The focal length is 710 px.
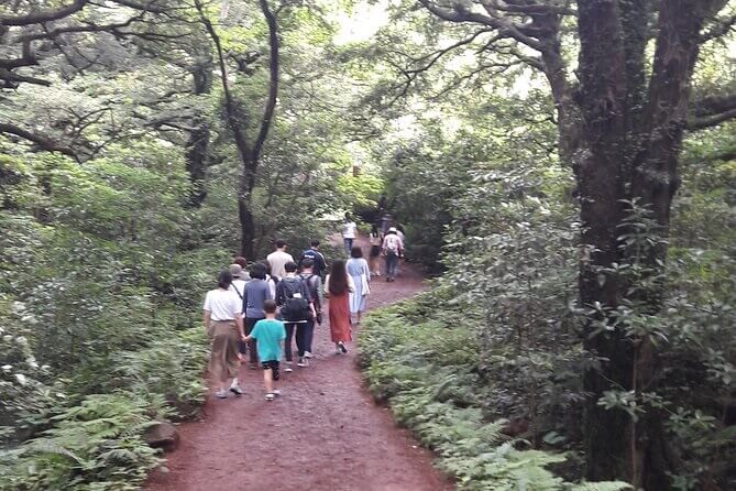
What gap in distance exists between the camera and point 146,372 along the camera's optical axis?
9164mm

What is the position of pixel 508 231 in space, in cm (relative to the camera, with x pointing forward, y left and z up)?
(827, -165, 16)

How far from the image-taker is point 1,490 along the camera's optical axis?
19.4 ft

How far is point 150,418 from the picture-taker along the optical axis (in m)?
7.84

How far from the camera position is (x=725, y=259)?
6.94 m

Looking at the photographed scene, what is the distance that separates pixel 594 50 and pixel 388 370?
5251mm

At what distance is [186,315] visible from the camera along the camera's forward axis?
13.9 metres

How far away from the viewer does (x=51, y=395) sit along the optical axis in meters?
8.03

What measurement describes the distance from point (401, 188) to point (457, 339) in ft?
42.3

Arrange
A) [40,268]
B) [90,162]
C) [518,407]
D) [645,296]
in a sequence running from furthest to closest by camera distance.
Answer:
1. [90,162]
2. [40,268]
3. [518,407]
4. [645,296]

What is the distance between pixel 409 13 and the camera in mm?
15820

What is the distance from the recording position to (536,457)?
6.49m

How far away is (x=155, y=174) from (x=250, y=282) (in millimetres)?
5962

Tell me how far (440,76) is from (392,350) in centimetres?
832

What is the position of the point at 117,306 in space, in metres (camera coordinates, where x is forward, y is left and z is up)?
(10.82, 3.84, -0.94)

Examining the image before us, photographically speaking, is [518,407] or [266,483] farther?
[518,407]

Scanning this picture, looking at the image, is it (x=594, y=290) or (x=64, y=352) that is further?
(x=64, y=352)

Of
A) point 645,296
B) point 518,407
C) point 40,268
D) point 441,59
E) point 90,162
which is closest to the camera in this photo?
point 645,296

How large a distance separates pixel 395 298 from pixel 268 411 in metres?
10.1

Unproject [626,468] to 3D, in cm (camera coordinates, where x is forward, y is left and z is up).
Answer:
(710, -260, -224)

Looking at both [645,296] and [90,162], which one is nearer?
[645,296]

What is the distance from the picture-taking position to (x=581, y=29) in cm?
750

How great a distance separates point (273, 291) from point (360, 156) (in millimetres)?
15885
